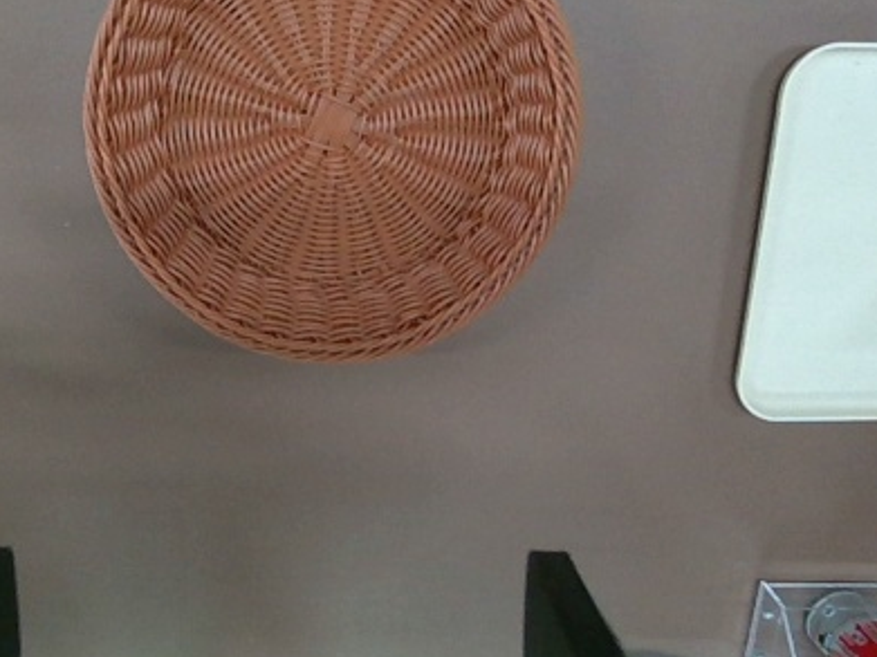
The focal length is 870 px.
Q1. I want to point straight at the basket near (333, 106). In my camera view, up or down?
A1. up

Q2. Going 10 inches along the direction the fingers point: short of the basket still? Reply YES or NO.
A2. YES

Q3. What lateral offset do the fingertips have to make up to be aligned with the basket? Answer in inches. Leave out the unit. Positive means right.
A3. 0.3

